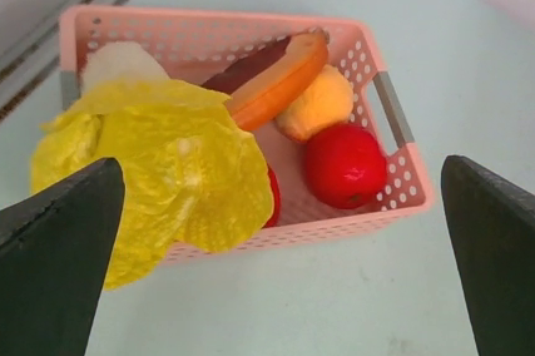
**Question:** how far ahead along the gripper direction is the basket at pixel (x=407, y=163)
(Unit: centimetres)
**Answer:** 18.5 cm

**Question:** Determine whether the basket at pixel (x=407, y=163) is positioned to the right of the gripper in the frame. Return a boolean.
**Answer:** true

